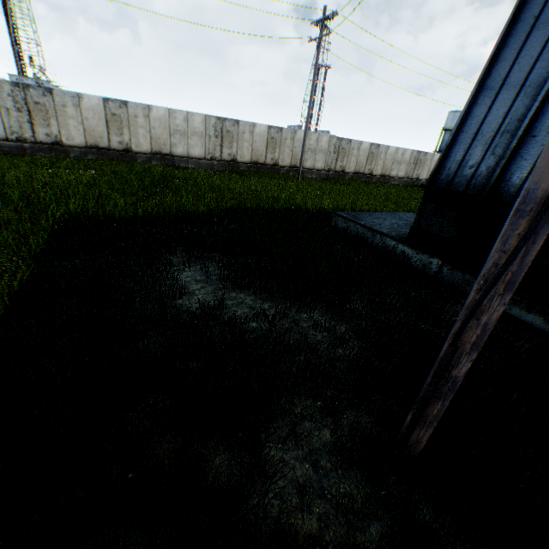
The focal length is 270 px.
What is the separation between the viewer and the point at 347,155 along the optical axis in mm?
25875

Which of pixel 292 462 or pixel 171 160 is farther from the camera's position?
pixel 171 160

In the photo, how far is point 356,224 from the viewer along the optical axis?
29.9ft

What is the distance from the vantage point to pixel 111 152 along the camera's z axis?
1769 cm

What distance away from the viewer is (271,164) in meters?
22.9

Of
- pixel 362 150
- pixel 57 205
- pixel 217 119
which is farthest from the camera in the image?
pixel 362 150

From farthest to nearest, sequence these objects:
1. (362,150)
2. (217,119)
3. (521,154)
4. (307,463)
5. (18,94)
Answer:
(362,150) > (217,119) > (18,94) > (521,154) > (307,463)

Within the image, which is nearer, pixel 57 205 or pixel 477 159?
pixel 477 159

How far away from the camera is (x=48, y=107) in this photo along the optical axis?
1555cm

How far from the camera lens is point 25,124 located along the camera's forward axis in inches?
608

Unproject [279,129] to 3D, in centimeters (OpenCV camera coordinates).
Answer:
(38, -1160, 2189)

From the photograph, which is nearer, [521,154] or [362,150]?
[521,154]

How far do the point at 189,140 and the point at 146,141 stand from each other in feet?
9.26

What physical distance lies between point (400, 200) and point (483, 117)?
452 inches

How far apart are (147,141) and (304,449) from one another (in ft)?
68.3

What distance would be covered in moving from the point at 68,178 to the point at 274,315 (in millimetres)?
11368

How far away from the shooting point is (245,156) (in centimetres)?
2167

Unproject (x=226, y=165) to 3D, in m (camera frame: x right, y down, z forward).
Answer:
(-3.69, -8.48, 21.28)

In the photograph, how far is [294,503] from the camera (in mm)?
2330

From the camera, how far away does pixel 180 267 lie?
6020 mm

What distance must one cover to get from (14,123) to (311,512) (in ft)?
72.8

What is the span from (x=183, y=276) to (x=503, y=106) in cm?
788

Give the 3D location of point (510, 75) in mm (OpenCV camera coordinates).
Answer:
(5159, -4335, 5992)
